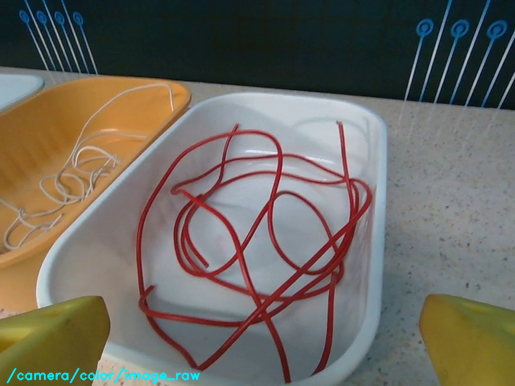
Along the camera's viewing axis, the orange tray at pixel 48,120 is 12.6 in out.
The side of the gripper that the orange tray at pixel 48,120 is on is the left.
